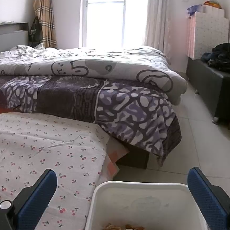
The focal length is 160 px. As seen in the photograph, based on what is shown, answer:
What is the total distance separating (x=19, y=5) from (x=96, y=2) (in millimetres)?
1259

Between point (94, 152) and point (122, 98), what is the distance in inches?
8.75

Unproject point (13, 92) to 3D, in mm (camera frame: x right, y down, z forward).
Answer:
(-487, -113, 671)

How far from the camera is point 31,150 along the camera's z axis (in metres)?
0.40

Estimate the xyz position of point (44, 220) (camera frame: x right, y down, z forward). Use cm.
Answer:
(-13.2, 19.0, 23.2)

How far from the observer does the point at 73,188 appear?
0.30 meters

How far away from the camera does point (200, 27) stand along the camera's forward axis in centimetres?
155.3

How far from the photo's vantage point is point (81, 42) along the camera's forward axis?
2.58m

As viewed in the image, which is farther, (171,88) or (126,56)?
(126,56)

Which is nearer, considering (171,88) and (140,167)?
(171,88)

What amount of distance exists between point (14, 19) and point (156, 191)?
2.70 metres

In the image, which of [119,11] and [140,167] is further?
[119,11]

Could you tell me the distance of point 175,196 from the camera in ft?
1.05

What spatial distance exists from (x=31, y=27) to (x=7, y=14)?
1.684 ft

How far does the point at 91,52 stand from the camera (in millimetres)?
1410

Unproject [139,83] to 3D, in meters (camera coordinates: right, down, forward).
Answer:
(0.097, -0.128, 0.642)

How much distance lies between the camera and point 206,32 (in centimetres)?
155.3

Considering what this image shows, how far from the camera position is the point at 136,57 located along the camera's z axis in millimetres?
1181

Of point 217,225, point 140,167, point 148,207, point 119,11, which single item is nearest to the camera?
point 217,225

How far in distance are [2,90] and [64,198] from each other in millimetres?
698

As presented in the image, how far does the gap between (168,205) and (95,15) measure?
2816 mm

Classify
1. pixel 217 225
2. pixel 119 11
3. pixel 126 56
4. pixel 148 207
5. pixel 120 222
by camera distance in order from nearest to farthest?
pixel 217 225
pixel 148 207
pixel 120 222
pixel 126 56
pixel 119 11

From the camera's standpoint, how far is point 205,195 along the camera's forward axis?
76 mm
